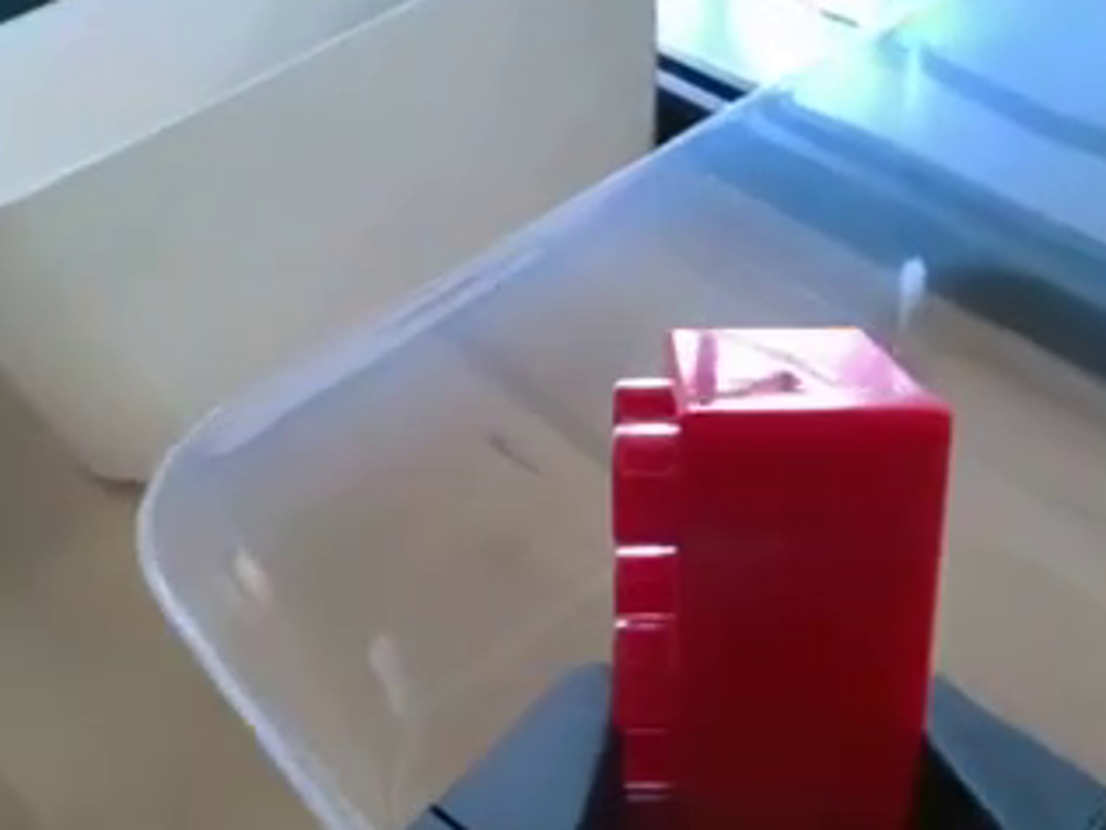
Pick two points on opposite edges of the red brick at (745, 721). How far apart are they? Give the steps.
Real size ≈ 2.4 cm
Opposite edges: (613, 719), (921, 724)
Size in the image = sqrt((921 - 613)^2 + (724 - 719)^2) = 308 px
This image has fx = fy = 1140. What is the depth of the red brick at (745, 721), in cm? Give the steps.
Depth = focal length * real size / size in the image = 1140 * 2.4 / 308 = 8.9 cm
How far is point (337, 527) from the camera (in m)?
0.256
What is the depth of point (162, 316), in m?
0.237
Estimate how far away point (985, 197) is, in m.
0.273
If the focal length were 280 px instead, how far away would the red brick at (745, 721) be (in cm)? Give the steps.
Depth = focal length * real size / size in the image = 280 * 2.4 / 308 = 2.2 cm
